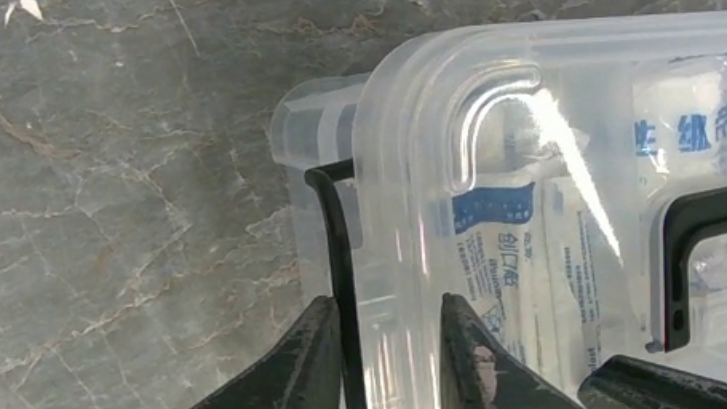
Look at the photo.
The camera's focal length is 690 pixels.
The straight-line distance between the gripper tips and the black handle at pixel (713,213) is 9 cm.
